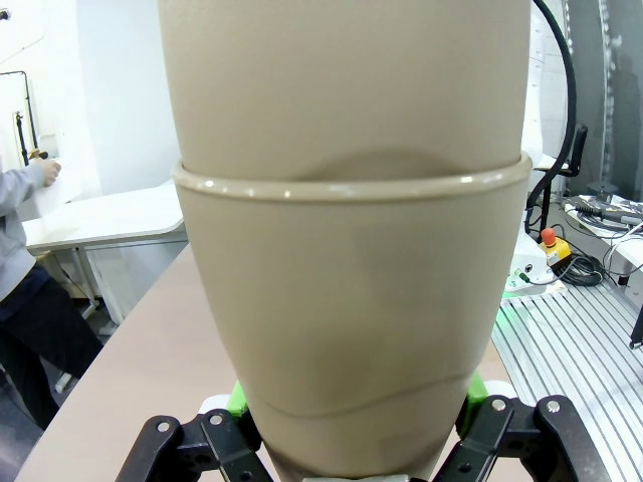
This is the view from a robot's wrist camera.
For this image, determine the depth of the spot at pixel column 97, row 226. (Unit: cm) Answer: 115.5 cm
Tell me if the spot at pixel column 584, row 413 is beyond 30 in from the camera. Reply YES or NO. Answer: NO
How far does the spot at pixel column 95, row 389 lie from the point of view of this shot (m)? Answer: 0.424 m
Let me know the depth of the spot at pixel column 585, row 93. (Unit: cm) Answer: 268.1 cm
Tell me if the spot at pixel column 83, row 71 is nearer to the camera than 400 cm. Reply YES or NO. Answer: YES
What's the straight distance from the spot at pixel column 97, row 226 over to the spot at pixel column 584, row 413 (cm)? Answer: 147.9 cm
